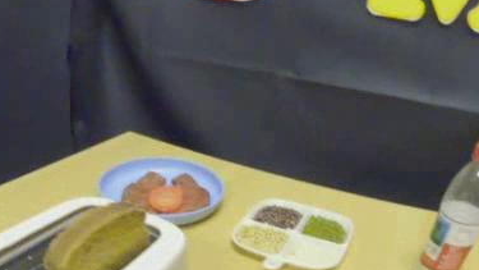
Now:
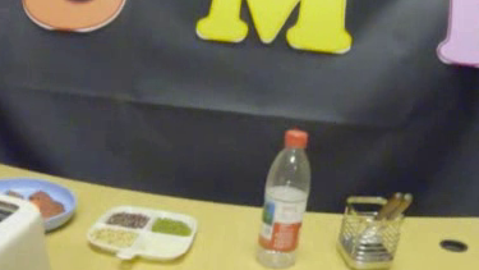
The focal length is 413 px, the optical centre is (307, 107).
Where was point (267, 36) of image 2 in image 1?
[446, 17]
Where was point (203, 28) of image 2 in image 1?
[375, 4]
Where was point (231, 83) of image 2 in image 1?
[403, 67]
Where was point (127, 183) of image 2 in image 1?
[282, 168]
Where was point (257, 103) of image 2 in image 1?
[430, 90]
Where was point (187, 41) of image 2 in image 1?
[356, 17]
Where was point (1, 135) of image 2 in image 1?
[149, 106]
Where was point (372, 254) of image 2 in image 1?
out of view
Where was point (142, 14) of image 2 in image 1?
out of view
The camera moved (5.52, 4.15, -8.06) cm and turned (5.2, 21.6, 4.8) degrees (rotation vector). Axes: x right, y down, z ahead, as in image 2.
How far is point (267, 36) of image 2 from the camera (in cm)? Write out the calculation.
Match in image 1: (446, 17)
Lens distortion: too large to triangulate
Depth by eye ≈ 91.4 cm
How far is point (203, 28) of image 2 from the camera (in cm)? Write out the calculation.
Match in image 1: (375, 4)
Lens distortion: too large to triangulate
Depth by eye ≈ 89.1 cm
